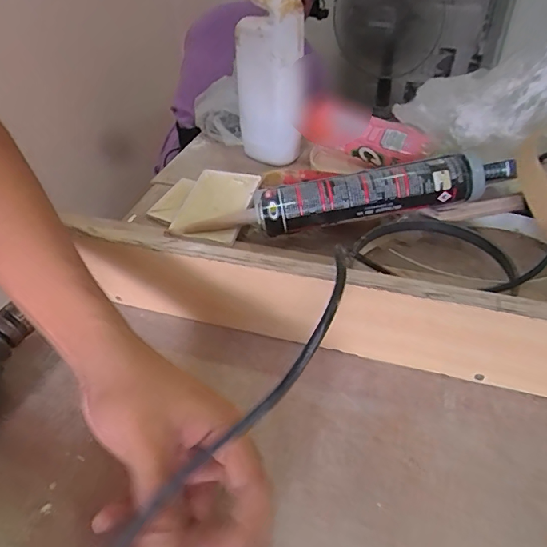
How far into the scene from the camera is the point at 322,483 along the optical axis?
328 mm

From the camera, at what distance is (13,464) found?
34.5 centimetres

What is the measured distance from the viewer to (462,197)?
48.4 centimetres

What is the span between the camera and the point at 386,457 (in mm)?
339

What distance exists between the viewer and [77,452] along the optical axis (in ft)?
1.143

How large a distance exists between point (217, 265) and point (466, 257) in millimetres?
279

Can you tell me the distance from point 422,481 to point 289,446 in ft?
0.322

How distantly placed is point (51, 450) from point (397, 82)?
1992 millimetres

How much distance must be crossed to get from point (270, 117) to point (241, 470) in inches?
19.94

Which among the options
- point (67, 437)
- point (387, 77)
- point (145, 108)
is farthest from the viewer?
point (387, 77)

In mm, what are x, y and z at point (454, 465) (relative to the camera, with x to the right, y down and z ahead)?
(131, 140, 332)

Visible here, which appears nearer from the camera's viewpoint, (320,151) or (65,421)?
(65,421)

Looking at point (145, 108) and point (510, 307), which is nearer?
point (510, 307)

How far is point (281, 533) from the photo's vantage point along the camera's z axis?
0.301 metres

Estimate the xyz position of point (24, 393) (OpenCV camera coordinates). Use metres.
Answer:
(-0.214, 0.103, 0.393)

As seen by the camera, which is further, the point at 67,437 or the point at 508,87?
the point at 508,87

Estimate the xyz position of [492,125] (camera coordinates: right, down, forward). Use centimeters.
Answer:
(26.2, -17.7, 54.8)

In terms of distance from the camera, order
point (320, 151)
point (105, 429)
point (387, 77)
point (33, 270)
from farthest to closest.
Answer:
point (387, 77), point (320, 151), point (33, 270), point (105, 429)

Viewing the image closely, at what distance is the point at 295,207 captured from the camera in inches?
18.77

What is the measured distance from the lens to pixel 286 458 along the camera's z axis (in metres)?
0.342

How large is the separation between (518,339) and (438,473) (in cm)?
11.4

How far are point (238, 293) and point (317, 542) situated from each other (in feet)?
0.649

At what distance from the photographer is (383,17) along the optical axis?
170.0 centimetres
